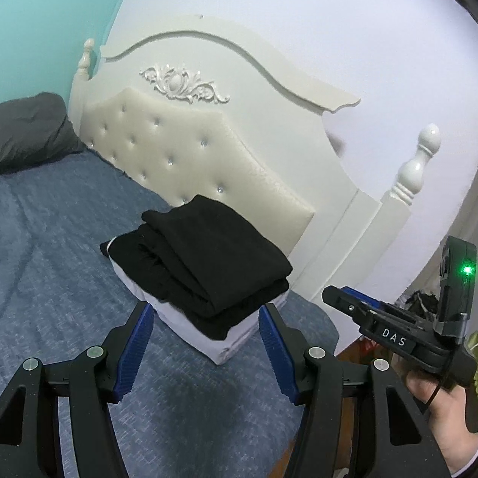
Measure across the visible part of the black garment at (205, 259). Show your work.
Physical span: about 21.1 cm
Edges: (168, 301), (242, 218)
Span in the image = sqrt((242 - 168)^2 + (301 - 218)^2) = 111 px
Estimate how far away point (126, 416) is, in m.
0.28
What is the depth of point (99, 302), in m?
0.43
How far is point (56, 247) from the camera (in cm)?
50.3
